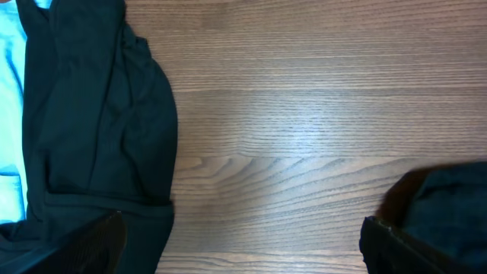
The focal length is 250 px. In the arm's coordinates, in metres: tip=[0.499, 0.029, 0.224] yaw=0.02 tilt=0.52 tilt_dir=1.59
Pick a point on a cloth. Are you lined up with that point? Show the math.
Cloth: at (12, 34)
Going straight down, the gripper lands at: (243, 175)
Offset right in the picture ~ -0.300 m
Offset up in the picture ~ 0.180 m
Picture right, in the arm's axes = (cos(yaw), sin(yaw)) = (cos(0.02), sin(0.02)) = (1.000, 0.020)
Picture up, in the arm's axes = (-sin(yaw), cos(yaw)) = (-0.020, 1.000)
Move = offset right * picture right + offset up * picture up = -0.300 * (1.000, 0.020) + 0.180 * (-0.020, 1.000) = (-0.304, 0.174) m
Goal = tip + move = (0.499, 0.029) + (-0.304, 0.174) = (0.195, 0.203) m
Distance to move = sqrt((-0.304)**2 + 0.174**2) = 0.350 m
Lined up (within 0.02 m)? 0.350 >= 0.02, so no
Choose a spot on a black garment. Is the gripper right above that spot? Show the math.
Black garment: at (100, 120)
Going straight down, the gripper lands at: (243, 175)
Offset right in the picture ~ -0.171 m
Offset up in the picture ~ 0.066 m
Picture right, in the arm's axes = (cos(yaw), sin(yaw)) = (cos(0.02), sin(0.02)) = (1.000, 0.020)
Picture up, in the arm's axes = (-sin(yaw), cos(yaw)) = (-0.020, 1.000)
Move = offset right * picture right + offset up * picture up = -0.171 * (1.000, 0.020) + 0.066 * (-0.020, 1.000) = (-0.172, 0.063) m
Goal = tip + move = (0.499, 0.029) + (-0.172, 0.063) = (0.327, 0.092) m
Distance to move = sqrt((-0.172)**2 + 0.063**2) = 0.183 m
Lined up (within 0.02 m)? 0.183 >= 0.02, so no
